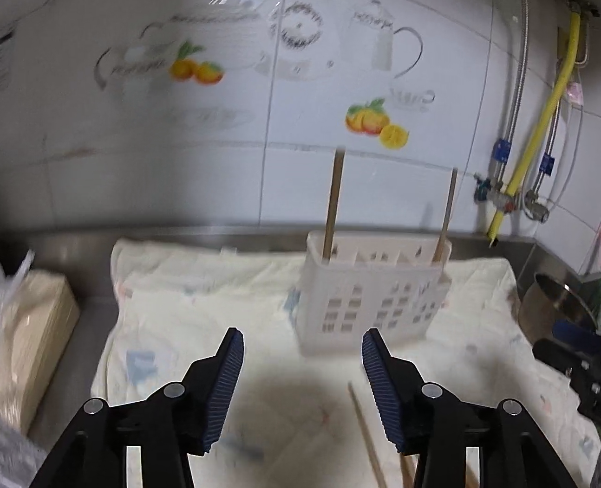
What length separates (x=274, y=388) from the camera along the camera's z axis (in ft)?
0.949

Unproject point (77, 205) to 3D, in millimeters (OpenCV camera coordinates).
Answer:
(-323, -62, 319)

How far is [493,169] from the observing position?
1.381ft

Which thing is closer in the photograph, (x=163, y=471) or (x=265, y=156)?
(x=163, y=471)

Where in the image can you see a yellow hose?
(546,116)

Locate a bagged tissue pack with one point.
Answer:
[26,343]

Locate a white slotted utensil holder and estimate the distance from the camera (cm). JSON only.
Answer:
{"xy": [370, 295], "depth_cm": 29.1}

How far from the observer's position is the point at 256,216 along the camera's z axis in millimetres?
392

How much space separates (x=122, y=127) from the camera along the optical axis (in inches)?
11.40

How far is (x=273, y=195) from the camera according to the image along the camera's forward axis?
15.05 inches

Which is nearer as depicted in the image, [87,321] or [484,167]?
[87,321]

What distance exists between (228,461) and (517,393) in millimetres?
393

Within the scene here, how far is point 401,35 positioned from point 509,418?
0.416 m

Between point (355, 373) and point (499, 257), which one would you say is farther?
point (499, 257)

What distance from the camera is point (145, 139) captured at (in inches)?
12.06

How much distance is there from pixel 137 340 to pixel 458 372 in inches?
16.73

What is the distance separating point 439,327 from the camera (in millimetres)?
403

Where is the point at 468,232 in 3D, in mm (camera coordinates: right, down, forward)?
(321, -27, 481)

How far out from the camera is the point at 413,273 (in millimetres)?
287

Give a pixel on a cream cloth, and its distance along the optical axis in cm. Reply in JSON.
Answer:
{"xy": [189, 316], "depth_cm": 35.3}

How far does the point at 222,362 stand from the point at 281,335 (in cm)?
28.5
